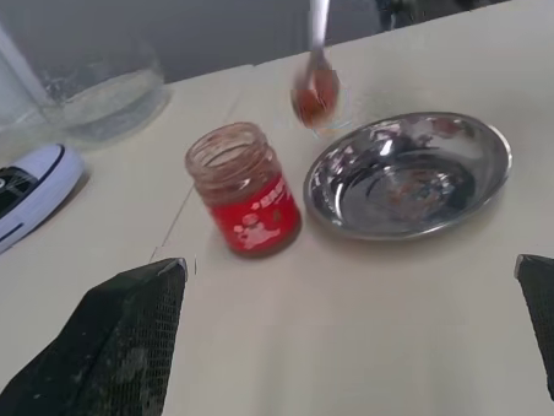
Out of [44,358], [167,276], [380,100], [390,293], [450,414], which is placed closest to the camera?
[44,358]

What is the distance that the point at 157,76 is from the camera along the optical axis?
2.132 ft

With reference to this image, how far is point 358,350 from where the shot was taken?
25.0 centimetres

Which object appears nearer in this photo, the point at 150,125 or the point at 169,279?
the point at 169,279

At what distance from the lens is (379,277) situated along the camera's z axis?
28.4cm

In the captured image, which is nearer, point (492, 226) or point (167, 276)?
point (167, 276)

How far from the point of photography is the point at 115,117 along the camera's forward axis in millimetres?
593

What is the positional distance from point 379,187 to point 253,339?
143 millimetres

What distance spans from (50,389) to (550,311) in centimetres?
8.2

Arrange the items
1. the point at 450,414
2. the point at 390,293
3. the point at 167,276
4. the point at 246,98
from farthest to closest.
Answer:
1. the point at 246,98
2. the point at 390,293
3. the point at 450,414
4. the point at 167,276

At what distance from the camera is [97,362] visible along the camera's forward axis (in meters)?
0.063

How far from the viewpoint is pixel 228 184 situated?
30.3 cm

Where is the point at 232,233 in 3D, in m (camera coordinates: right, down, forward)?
(-0.029, 0.017, 0.323)

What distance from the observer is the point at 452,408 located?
0.208 metres

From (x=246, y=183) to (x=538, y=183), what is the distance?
186 mm

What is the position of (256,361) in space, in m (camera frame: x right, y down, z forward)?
(-0.011, 0.086, 0.268)

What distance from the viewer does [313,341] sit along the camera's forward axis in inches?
10.42

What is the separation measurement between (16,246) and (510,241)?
436 mm

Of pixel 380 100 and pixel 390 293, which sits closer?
pixel 390 293

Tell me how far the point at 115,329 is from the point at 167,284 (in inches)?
0.93

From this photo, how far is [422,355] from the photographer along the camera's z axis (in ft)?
0.768

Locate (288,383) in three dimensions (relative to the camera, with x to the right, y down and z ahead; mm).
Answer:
(6, 92, 249)

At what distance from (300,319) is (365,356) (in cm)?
4.9
